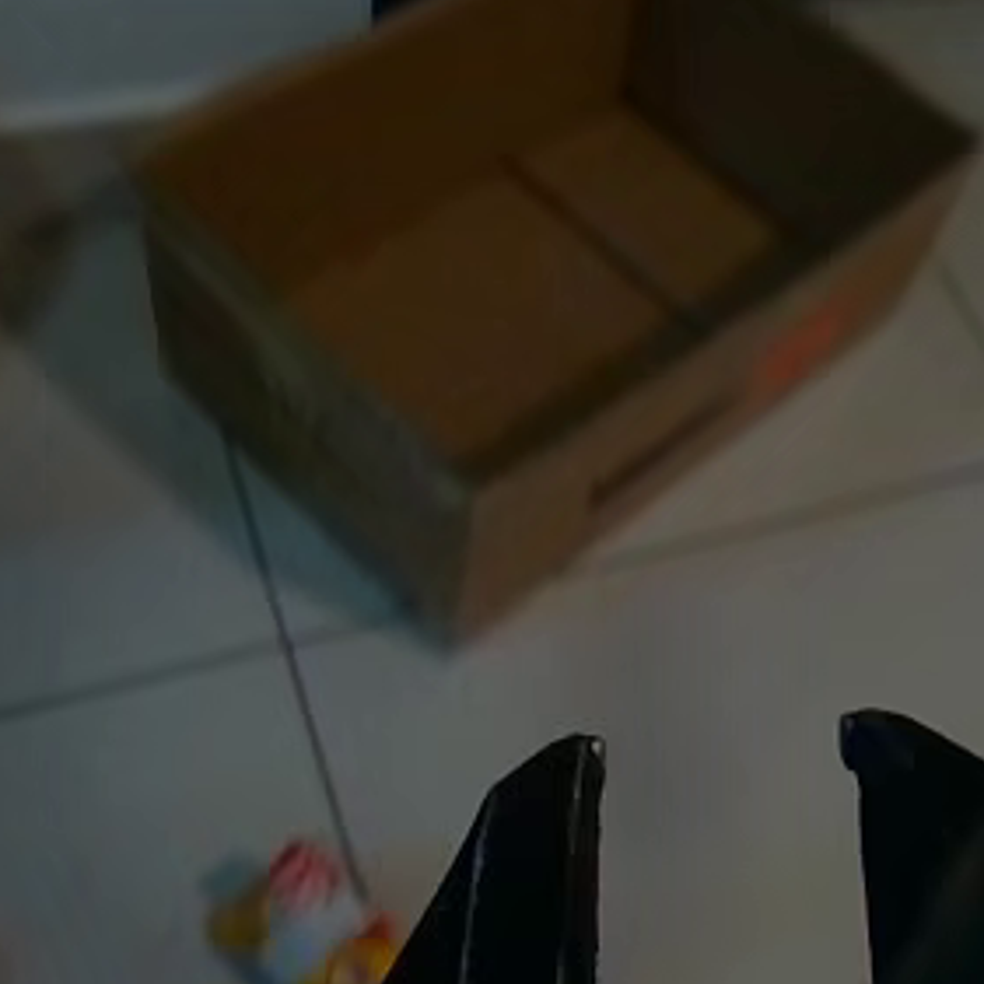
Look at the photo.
Estimate the actual length of the cardboard box.
[a] 48.0 centimetres
[b] 99.3 centimetres
=> [a]
Tell me how wide the cardboard box is.
[a] 53.7 centimetres
[b] 33.8 centimetres
=> [b]
